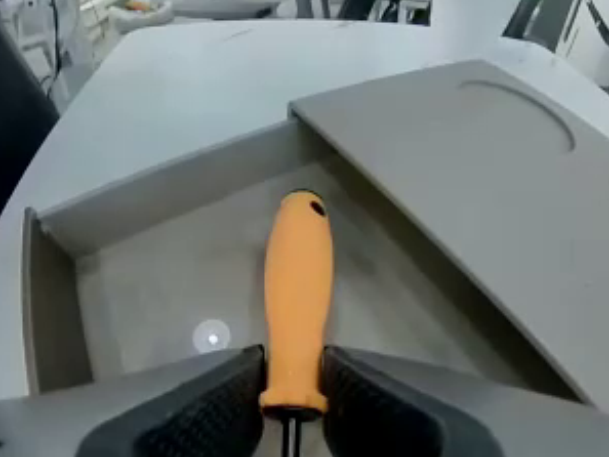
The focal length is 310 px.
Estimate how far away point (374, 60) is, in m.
0.314
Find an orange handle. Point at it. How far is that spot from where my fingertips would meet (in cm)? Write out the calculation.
Where the fingertips would meet: at (278, 344), depth ≈ 10.7 cm
Orange handle: at (300, 253), depth ≈ 11.7 cm
Ahead = object depth − fingertip depth = 11.7 − 10.7 = 1.0 cm
Right of the fingertips ≈ 0.8 cm
Down from the fingertips ≈ -3.2 cm
Distance = √(ahead² + right² + down²) = √(1.0² + 0.8² + (-3.2)²) = 3.4 cm
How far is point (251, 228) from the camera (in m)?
0.157
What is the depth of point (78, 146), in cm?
19.9
